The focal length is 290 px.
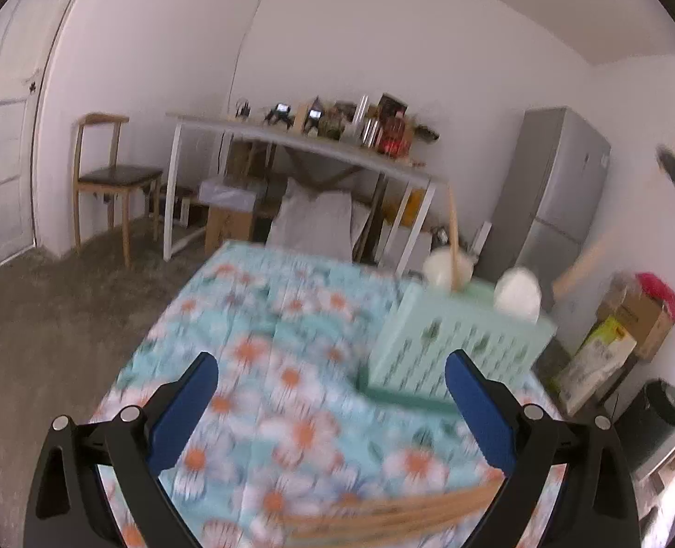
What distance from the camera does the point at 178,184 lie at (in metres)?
1.869

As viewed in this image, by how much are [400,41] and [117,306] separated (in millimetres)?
2602

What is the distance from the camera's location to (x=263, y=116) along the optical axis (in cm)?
145.7

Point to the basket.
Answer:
[454, 344]

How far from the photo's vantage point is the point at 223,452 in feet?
0.567

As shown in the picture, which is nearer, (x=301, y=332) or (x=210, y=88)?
(x=301, y=332)

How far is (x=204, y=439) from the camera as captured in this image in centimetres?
17.6

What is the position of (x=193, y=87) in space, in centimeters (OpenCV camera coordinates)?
(-104.8, -137.8, 156.9)

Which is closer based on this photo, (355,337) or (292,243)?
(355,337)

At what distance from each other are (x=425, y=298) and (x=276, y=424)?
164 millimetres

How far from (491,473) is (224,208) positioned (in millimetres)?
1372

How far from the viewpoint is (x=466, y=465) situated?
21.6 centimetres

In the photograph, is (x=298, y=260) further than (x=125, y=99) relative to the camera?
No

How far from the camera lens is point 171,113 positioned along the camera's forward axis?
94.1 cm

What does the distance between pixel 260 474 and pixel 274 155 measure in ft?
7.383

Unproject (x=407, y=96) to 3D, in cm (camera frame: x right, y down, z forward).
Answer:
(55.9, -141.0, 189.9)

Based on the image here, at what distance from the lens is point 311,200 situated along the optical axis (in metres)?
1.536

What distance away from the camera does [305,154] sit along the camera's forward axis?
2025mm
